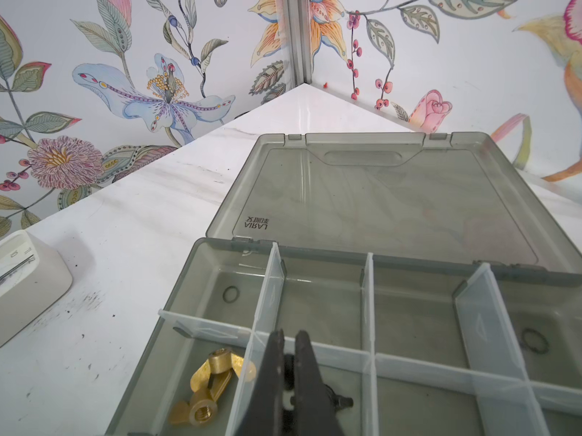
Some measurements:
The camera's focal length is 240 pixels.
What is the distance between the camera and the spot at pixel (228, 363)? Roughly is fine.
19 centimeters

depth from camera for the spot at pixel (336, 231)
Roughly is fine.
26 centimeters

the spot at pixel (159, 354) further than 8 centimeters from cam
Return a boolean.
True

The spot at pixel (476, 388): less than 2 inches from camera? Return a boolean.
False

